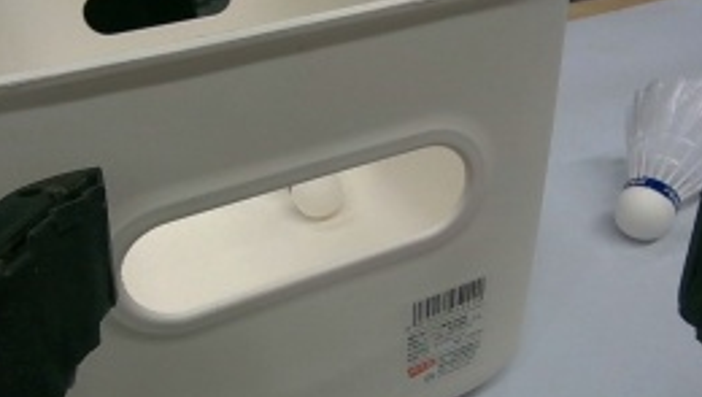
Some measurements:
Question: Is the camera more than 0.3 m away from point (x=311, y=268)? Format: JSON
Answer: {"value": false}

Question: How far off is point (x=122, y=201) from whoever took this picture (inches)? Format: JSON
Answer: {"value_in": 5}

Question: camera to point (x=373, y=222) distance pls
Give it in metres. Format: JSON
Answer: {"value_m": 0.30}

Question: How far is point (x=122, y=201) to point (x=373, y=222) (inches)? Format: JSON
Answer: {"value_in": 8}

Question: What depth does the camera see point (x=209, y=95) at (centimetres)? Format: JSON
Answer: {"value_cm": 11}

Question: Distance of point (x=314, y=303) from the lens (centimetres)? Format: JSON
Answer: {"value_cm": 16}

